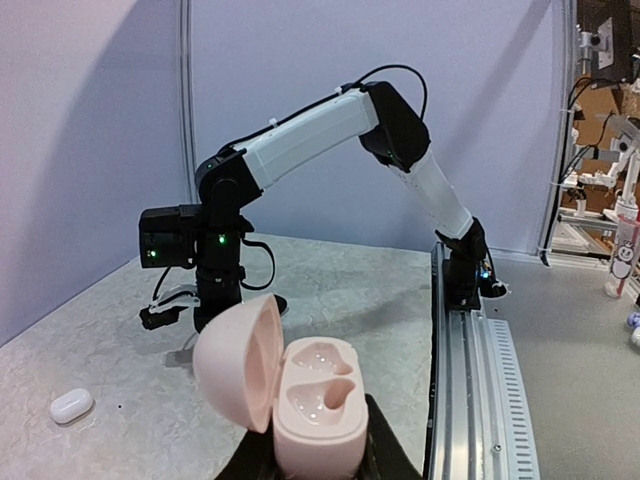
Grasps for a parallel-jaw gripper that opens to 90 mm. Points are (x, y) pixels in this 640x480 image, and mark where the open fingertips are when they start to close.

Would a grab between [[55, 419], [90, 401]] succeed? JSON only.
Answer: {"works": false, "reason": "too_narrow"}

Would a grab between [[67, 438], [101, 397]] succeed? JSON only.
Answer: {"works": false, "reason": "slips"}

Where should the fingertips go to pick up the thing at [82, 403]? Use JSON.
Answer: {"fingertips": [[47, 422], [99, 396]]}

